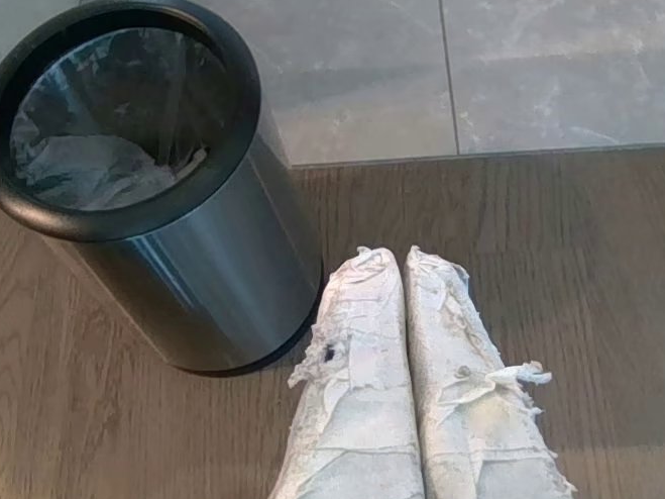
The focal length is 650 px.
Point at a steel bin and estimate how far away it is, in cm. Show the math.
Location: (199, 269)
Endpoints: (86, 270), (260, 80)
Size in the image = sqrt((260 - 86)^2 + (270 - 80)^2) = 258 px
Actual size: about 18.5 cm
Distance from the camera = focal length * actual size / size in the image = 650 * 18.5 / 258 = 46.6 cm
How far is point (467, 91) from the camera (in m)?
0.844
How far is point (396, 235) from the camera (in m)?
0.778
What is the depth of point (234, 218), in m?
0.475
